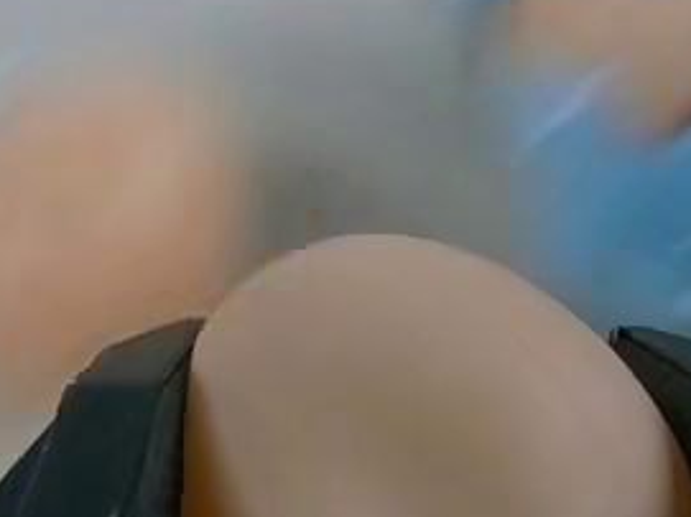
Q1. What is the distance between the camera and pixel (x=516, y=431) in centimetres? Digits only.
A1. 7.4

Q2. Estimate how far from the lens pixel (x=643, y=24) is. In centimetres, please. Digits only.
A2. 16.8

Q3. Of pixel (x=689, y=296) and pixel (x=1, y=495), is the latter farther from the camera? Write 1 for yes and 0 for no.
A3. 0

Q4. How far does pixel (x=230, y=398) lie from the point of view of this shot in centimetres? Digits only.
A4. 8.1

Q5. What distance is pixel (x=557, y=396) from the camera at in centimetres? Digits only.
A5. 7.6

